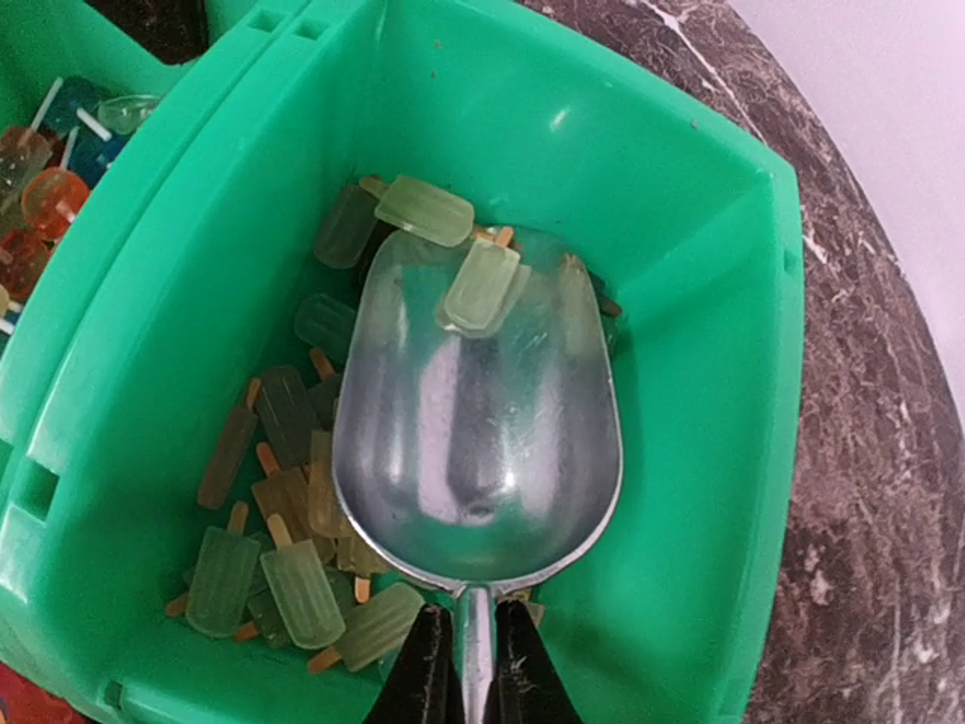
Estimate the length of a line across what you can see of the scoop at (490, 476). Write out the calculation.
Real size ≈ 5.7 cm
Opposite edges: (335, 484), (622, 470)
Apparent size = √((622 − 335)² + (484 − 470)²) = 287 px
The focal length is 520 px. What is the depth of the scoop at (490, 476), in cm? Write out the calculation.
Distance = focal length × real size / apparent size = 520 × 5.7 / 287 = 10.3 cm
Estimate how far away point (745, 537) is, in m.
0.08
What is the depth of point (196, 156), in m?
0.07
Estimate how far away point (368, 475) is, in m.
0.10
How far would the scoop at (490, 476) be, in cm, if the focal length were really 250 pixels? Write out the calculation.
Distance = focal length × real size / apparent size = 250 × 5.7 / 287 = 5.0 cm
